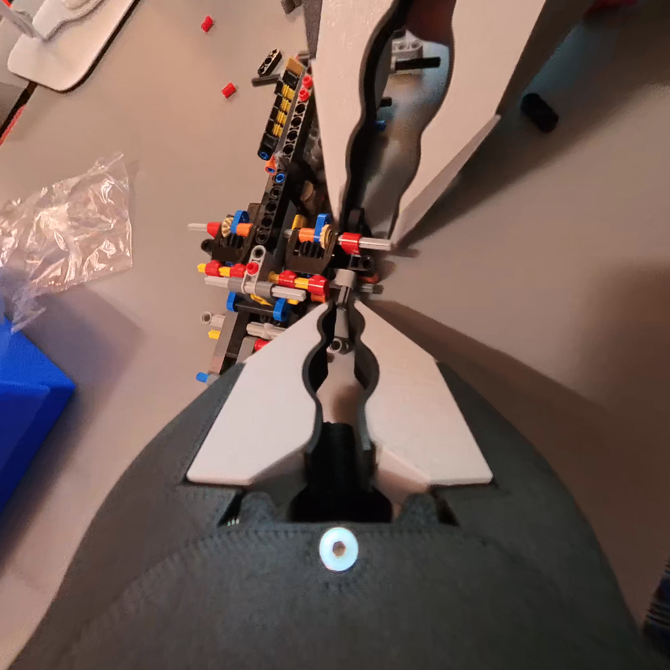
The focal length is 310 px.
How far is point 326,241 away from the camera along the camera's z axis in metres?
0.146

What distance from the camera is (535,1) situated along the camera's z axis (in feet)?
0.287

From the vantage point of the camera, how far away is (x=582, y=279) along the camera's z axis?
131mm

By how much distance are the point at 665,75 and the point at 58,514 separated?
400 millimetres

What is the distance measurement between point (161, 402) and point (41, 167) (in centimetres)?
27.7

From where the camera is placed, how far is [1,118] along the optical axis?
1.122 ft

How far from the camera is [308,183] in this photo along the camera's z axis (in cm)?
16.7

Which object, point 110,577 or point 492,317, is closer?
point 110,577

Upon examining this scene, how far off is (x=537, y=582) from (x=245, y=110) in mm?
281

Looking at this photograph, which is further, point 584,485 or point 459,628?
point 584,485

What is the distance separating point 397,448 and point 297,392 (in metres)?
0.030

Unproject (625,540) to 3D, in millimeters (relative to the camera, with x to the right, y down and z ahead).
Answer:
(105, 74, 109)

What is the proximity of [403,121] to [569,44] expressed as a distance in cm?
8.7

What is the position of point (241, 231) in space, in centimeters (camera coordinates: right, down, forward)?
(-4.9, -5.4, 16.3)

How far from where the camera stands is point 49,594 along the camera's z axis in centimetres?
18.3

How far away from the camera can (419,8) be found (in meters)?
0.119

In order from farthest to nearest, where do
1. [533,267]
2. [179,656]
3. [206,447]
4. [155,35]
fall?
1. [155,35]
2. [533,267]
3. [206,447]
4. [179,656]

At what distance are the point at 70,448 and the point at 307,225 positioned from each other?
208mm

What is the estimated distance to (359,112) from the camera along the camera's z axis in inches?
4.64

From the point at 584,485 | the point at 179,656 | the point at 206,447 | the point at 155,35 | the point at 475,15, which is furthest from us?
the point at 155,35

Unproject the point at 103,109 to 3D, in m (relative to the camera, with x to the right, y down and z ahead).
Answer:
(-0.208, -0.203, 0.282)

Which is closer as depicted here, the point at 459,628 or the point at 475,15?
the point at 459,628

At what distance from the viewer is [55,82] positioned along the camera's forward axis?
1.025 ft
